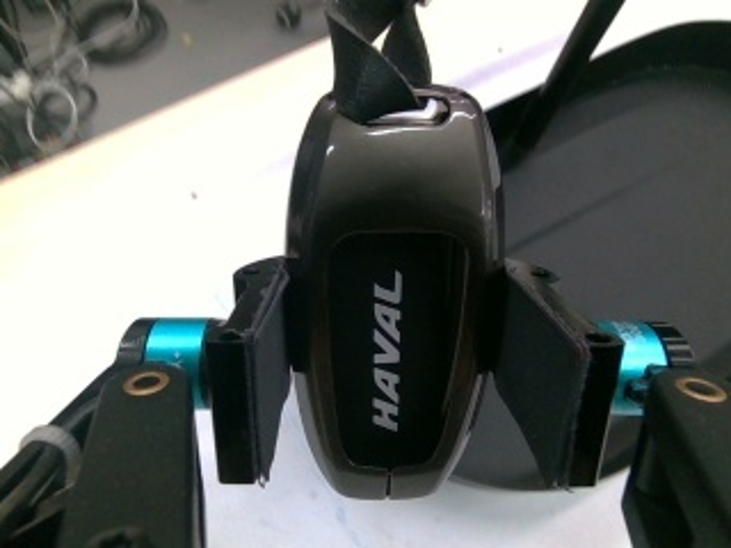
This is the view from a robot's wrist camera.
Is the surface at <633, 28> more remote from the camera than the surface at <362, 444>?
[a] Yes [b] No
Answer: [a]
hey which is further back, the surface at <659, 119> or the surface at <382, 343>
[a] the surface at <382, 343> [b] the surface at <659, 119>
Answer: [b]
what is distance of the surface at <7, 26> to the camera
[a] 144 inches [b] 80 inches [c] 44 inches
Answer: [c]
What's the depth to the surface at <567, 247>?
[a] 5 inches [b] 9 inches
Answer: [b]
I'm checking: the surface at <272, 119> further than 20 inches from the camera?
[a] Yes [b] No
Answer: [b]
